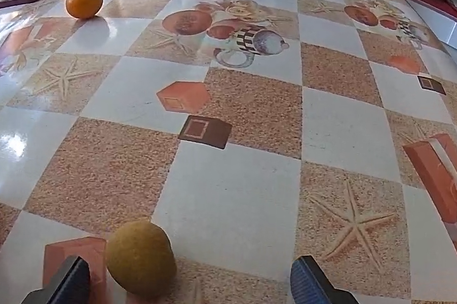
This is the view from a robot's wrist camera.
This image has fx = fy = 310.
**Question:** Is the width of the yellow-green fruit at [140, 258] under 1.3 centimeters?
**Answer:** No.

**Question:** If someone slid the yellow-green fruit at [140, 258] over to the yellow fruit at [83, 2], would it travel up or down in the frame?
**Answer:** Up.

**Question:** If someone dragged the yellow fruit at [83, 2] to the yellow-green fruit at [140, 258], would that drag bring the object closer to the camera or farther from it?
**Answer:** Closer.

